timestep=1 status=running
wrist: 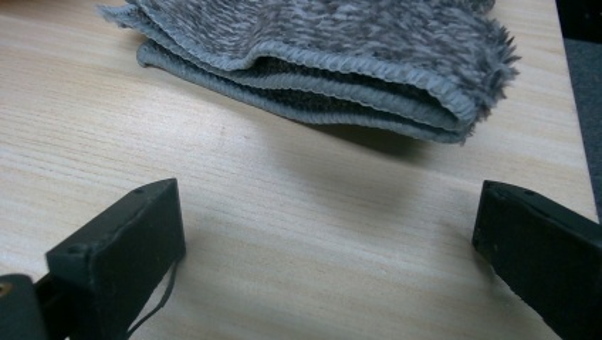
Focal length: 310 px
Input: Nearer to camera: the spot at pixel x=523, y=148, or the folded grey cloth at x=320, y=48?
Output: The folded grey cloth at x=320, y=48
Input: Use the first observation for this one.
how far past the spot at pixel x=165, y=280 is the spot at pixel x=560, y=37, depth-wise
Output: Approximately 0.053 m
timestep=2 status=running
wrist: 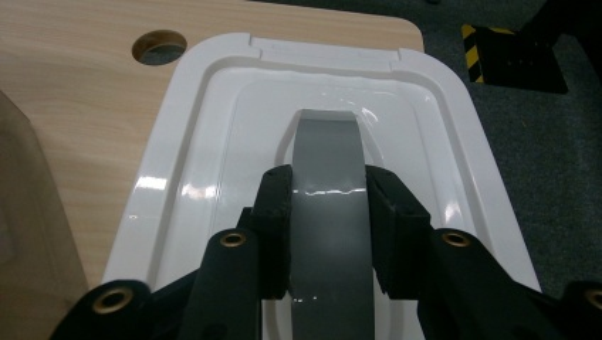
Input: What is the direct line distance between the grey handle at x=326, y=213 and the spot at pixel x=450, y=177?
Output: Approximately 0.150 m
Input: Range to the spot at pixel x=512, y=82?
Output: Approximately 1.154 m
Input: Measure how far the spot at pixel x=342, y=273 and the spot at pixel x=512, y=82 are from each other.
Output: Approximately 1.377 m
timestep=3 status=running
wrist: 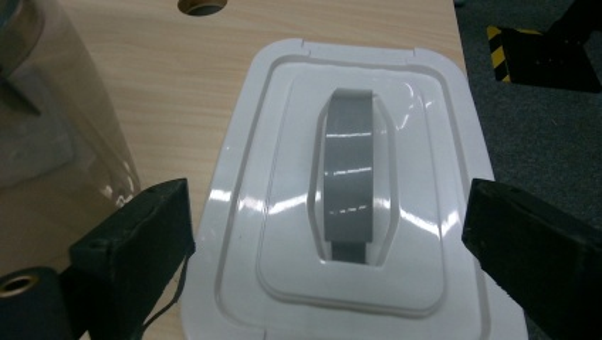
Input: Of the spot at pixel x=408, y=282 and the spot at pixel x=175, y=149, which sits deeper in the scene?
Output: The spot at pixel x=175, y=149
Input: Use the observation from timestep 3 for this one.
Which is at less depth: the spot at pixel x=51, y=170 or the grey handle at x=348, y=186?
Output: The grey handle at x=348, y=186
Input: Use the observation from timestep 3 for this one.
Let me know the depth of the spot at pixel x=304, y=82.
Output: Approximately 0.250 m
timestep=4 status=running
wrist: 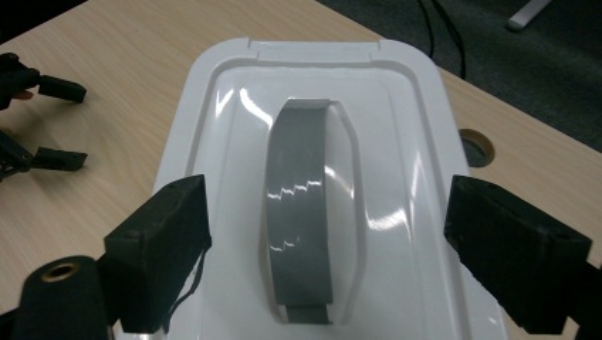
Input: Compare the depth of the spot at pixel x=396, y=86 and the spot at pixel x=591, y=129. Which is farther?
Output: The spot at pixel x=591, y=129
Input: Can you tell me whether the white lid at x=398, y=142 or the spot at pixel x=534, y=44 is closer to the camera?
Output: The white lid at x=398, y=142
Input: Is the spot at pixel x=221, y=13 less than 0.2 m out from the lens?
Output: No
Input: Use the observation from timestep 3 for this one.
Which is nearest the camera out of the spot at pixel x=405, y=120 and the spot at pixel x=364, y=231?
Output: The spot at pixel x=364, y=231
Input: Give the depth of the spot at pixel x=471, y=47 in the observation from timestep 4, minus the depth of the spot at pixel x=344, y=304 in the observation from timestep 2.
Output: 1.229 m
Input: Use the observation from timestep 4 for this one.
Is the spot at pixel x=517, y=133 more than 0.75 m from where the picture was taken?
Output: No
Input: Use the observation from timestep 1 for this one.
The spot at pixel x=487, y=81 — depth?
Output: Approximately 0.073 m
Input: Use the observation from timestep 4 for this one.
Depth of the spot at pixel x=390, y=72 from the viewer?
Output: Approximately 0.215 m
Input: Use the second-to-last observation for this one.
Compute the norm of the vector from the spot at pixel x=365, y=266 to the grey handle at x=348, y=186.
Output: Approximately 0.044 m
